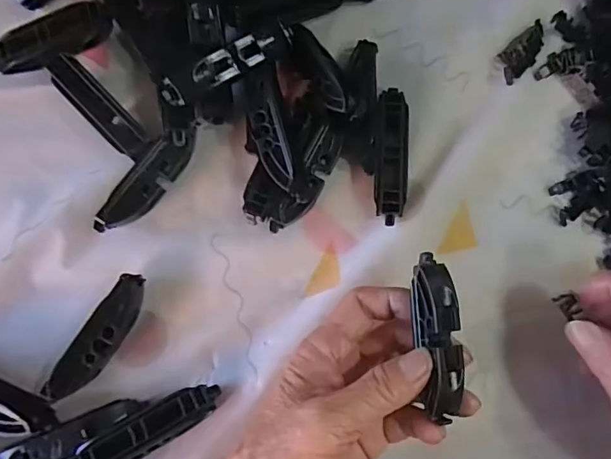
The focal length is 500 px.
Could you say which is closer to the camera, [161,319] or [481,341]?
[481,341]

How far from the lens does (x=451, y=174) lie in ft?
1.001

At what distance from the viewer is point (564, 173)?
29.6 centimetres

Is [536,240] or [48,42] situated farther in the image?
[48,42]

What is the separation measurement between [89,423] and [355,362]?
5.82 inches

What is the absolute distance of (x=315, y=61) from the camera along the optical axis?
299 mm

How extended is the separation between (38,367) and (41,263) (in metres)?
0.060

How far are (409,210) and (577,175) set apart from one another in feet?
0.358

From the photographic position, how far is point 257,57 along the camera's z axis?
0.296 metres

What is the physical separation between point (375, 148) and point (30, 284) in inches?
8.41

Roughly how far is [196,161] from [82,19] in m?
0.100

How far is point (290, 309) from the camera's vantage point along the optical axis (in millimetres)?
303

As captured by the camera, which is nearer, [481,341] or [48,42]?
[481,341]

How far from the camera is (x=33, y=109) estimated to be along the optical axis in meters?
0.338

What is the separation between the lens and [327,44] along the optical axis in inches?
12.60

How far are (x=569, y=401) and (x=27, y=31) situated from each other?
379mm

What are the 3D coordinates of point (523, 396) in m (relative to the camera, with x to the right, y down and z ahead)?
(0.129, 0.099, 0.279)

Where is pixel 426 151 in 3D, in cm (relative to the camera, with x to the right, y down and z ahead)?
(7.7, -4.9, 30.8)

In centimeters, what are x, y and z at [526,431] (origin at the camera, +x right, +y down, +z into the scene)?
(12.9, 11.8, 27.2)

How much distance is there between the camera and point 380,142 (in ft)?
0.976

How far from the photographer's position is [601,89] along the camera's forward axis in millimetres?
293
